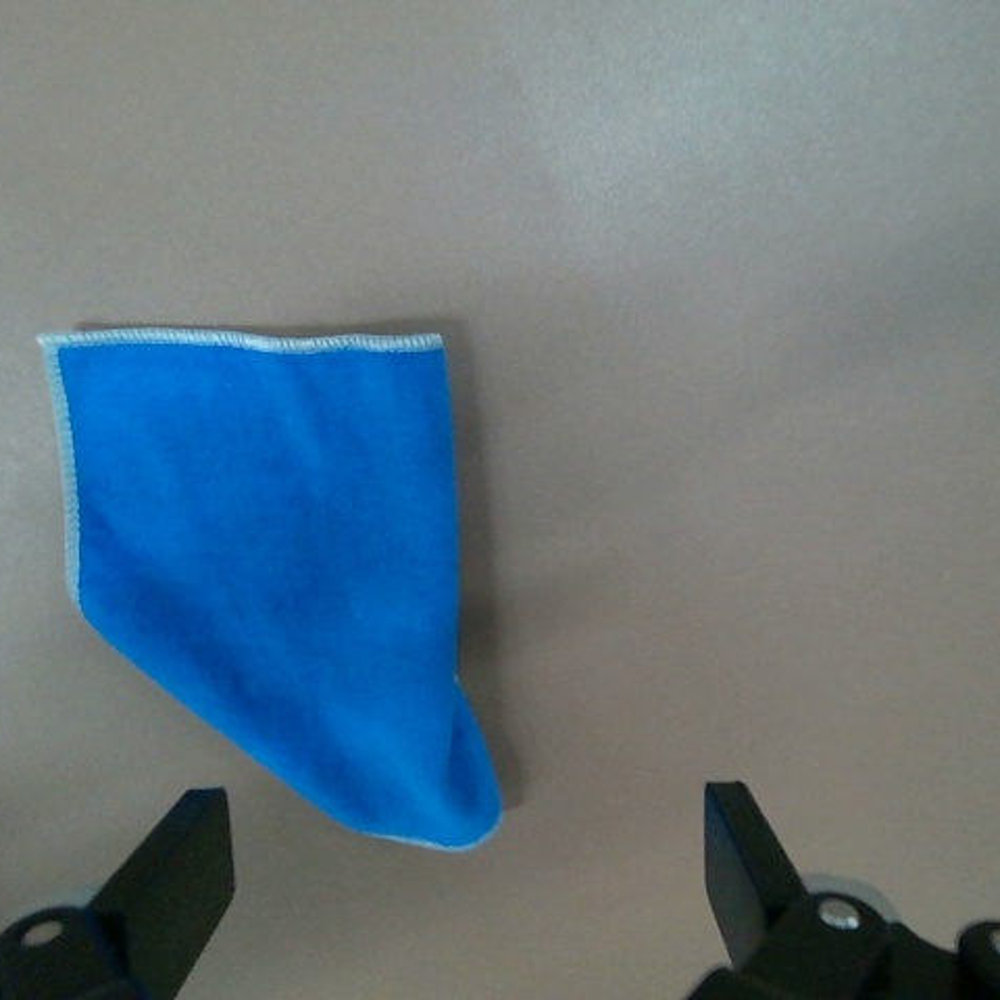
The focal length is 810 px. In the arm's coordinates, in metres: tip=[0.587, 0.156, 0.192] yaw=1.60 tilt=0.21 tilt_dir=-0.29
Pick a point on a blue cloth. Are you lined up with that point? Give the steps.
Blue cloth: at (261, 519)
Where the gripper would land: (523, 500)
Offset right in the image ≈ -0.116 m
Offset up in the image ≈ -0.009 m
Image right, in the arm's axes = (cos(yaw), sin(yaw)) = (cos(1.60), sin(1.60)) = (-0.029, 1.000)
Image up, in the arm's axes = (-sin(yaw), cos(yaw)) = (-1.000, -0.029)
Move = offset right × image right + offset up × image up = -0.116 × (-0.029, 1.000) + (-0.009) × (-1.000, -0.029) = (0.012, -0.116) m
Target = tip + move = (0.587, 0.156) + (0.012, -0.116) = (0.599, 0.040) m
Distance to move = √(0.012² + (-0.116)²) = 0.117 m
Lined up (within 0.02 m)? 0.117 ≥ 0.02, so no
